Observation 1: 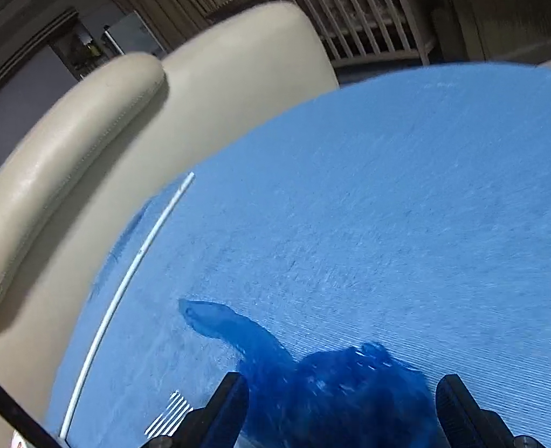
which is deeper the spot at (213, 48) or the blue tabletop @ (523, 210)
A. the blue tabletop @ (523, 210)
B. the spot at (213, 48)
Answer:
B
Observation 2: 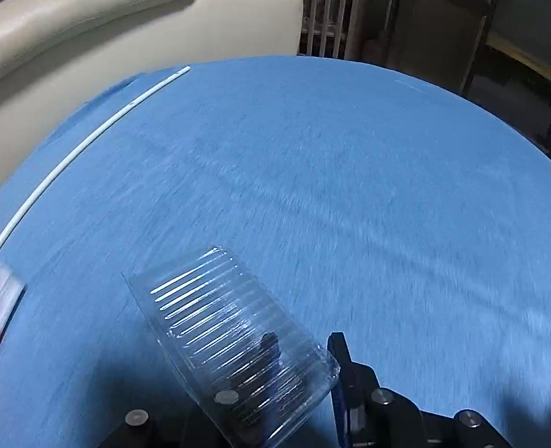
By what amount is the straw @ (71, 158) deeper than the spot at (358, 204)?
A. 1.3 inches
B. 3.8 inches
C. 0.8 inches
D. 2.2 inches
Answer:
D
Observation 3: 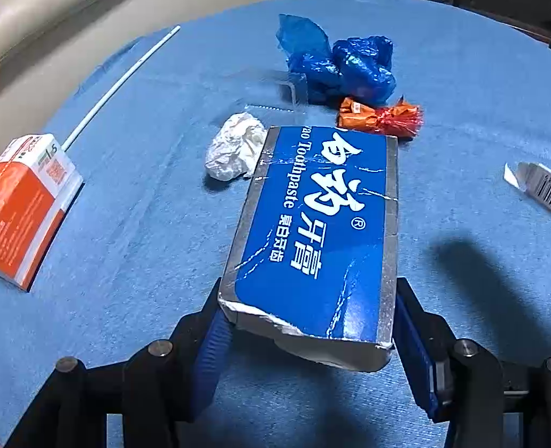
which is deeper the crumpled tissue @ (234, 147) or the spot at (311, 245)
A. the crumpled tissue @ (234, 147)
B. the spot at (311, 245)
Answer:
A
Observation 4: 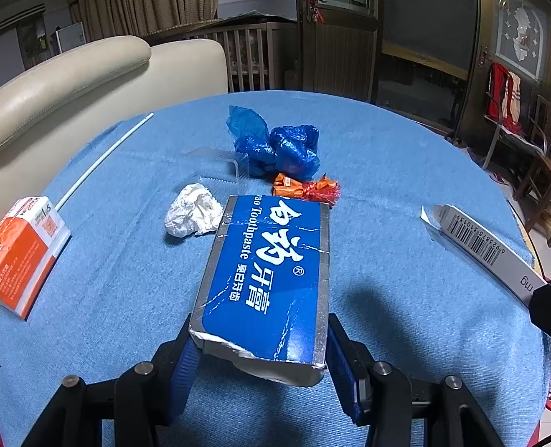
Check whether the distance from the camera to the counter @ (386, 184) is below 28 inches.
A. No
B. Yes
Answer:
B
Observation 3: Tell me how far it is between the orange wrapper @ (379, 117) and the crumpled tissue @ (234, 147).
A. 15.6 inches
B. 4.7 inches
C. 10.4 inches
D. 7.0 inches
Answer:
B
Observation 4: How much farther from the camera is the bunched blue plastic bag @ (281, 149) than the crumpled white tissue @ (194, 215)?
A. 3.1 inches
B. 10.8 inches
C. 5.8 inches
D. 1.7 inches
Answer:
D
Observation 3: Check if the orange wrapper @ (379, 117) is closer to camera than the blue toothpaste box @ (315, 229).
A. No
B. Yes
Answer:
A
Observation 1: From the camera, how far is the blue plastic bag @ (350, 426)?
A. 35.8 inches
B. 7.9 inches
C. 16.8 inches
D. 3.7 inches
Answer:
D
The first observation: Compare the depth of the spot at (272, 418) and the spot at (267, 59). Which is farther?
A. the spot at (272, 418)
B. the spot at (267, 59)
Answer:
B
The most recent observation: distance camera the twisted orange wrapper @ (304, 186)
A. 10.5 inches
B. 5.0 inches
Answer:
A
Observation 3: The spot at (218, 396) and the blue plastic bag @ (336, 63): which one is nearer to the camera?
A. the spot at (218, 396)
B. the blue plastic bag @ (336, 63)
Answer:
A
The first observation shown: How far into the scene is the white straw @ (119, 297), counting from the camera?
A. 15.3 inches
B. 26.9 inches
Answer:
A
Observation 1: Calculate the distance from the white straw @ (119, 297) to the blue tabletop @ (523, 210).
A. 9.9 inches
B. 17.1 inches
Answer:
B
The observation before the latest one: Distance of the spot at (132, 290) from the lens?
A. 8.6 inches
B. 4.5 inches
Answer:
A
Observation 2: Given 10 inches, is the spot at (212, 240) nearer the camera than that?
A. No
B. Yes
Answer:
B
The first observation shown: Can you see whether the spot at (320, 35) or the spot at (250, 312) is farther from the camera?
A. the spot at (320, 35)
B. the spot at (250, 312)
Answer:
A
